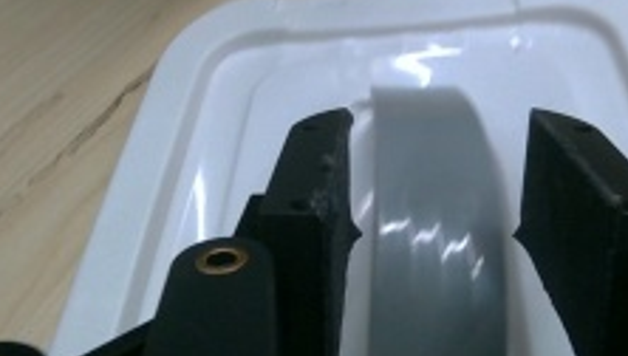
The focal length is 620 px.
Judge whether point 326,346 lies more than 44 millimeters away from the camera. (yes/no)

yes

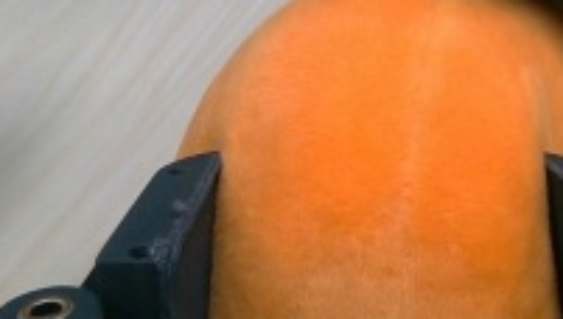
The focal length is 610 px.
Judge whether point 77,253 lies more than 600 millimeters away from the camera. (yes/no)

no

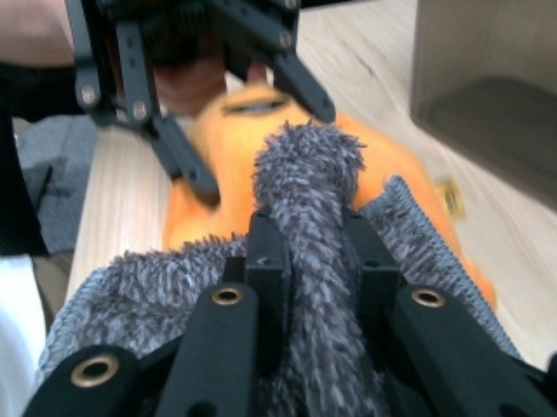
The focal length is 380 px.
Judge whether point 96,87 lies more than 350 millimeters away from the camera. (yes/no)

no

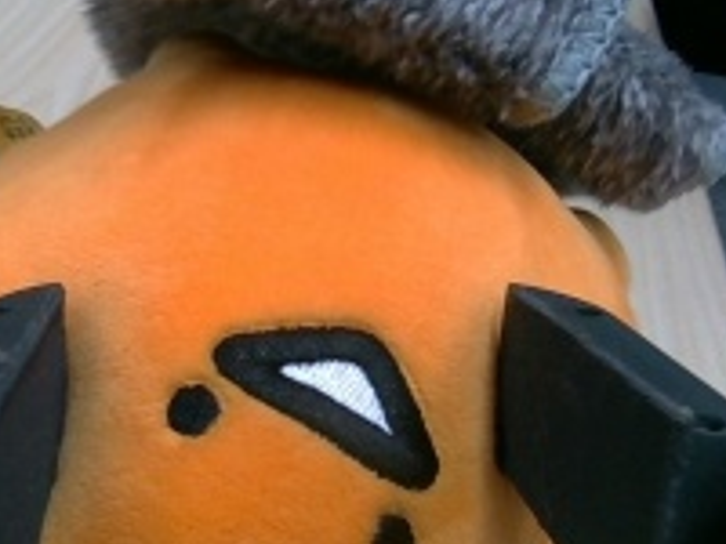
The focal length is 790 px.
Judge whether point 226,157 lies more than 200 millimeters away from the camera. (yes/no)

no

